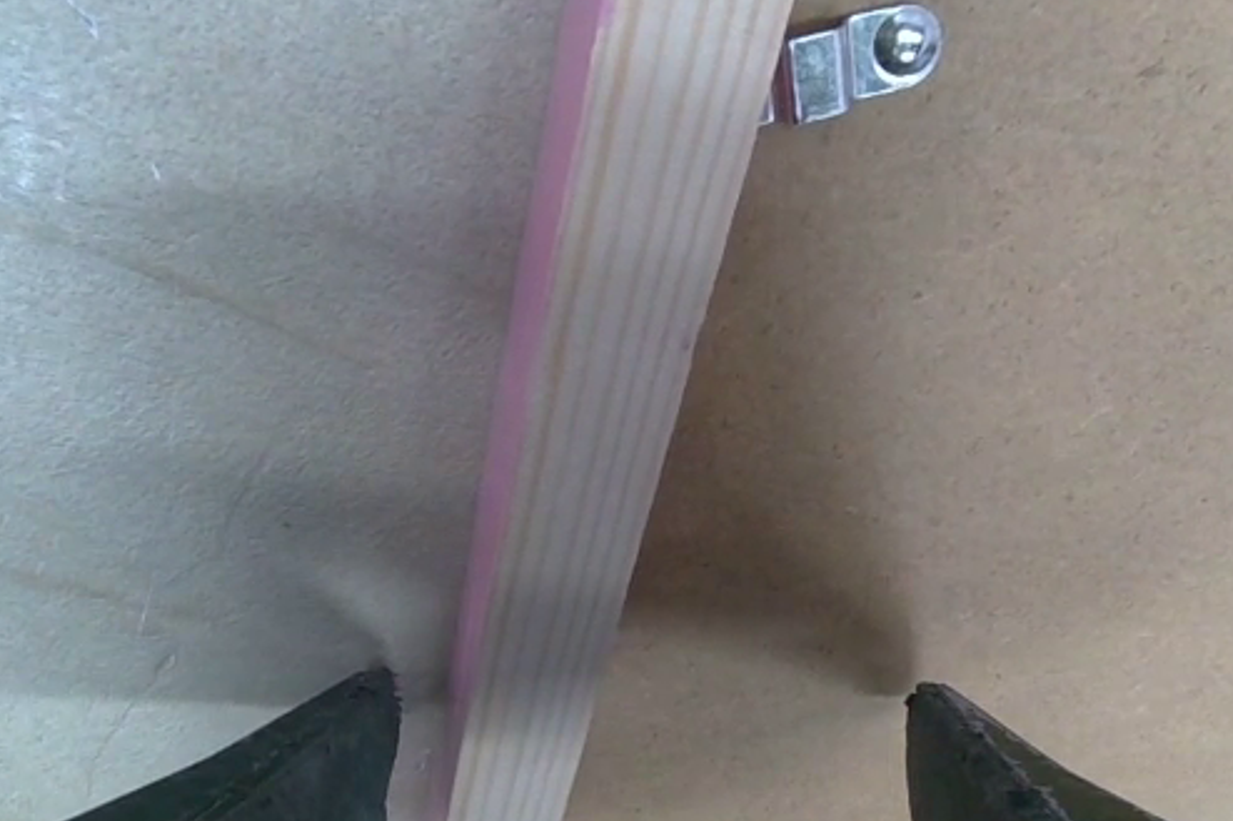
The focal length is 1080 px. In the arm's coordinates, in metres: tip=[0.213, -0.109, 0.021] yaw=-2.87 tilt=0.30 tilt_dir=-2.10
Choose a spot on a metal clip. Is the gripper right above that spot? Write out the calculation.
Metal clip: pixel (867, 58)
Spot straight below the gripper: (624, 655)
Gap right in the image: about 0.026 m
Gap up in the image: about 0.081 m
Image right, in the arm's axes = (cos(yaw), sin(yaw)) = (cos(-2.87), sin(-2.87)) = (-0.963, -0.268)
Image up, in the arm's axes = (-sin(yaw), cos(yaw)) = (0.268, -0.963)
Move = gap right * image right + gap up * image up = 0.026 * (-0.963, -0.268) + 0.081 * (0.268, -0.963) = (-0.003, -0.085) m
Goal = tip + move = (0.213, -0.109) + (-0.003, -0.085) = (0.210, -0.194) m
Distance to move = sqrt((-0.003)^2 + (-0.085)^2) = 0.085 m
Lined up (within 0.02 m)? 0.085 >= 0.02, so no
